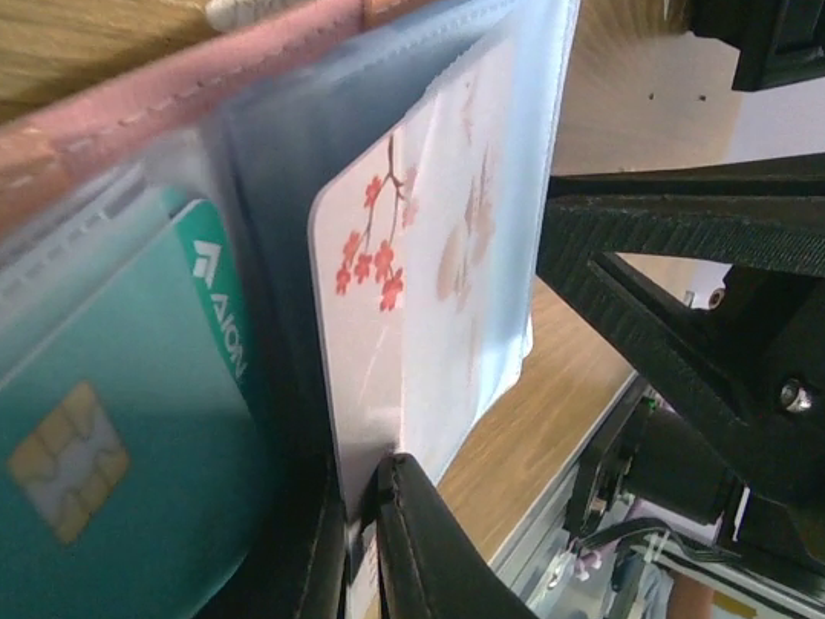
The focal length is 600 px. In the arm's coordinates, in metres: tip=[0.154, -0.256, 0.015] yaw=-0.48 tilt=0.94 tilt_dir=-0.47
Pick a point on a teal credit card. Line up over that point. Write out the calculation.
Teal credit card: at (88, 501)
Where the gripper would land: (360, 493)
Gap right in the picture ≈ -0.040 m
Gap up in the picture ≈ 0.032 m
Picture right, in the arm's axes = (cos(yaw), sin(yaw)) = (cos(-0.48), sin(-0.48)) = (0.887, -0.462)
Picture up, in the arm's axes = (-sin(yaw), cos(yaw)) = (0.462, 0.887)
Move = gap right * picture right + gap up * picture up = -0.040 * (0.887, -0.462) + 0.032 * (0.462, 0.887) = (-0.021, 0.047) m
Goal = tip + move = (0.154, -0.256) + (-0.021, 0.047) = (0.133, -0.209) m
Length of the move = sqrt((-0.021)^2 + 0.047^2) = 0.051 m
Lined up before moving (within 0.02 m)? 0.051 >= 0.02, so no
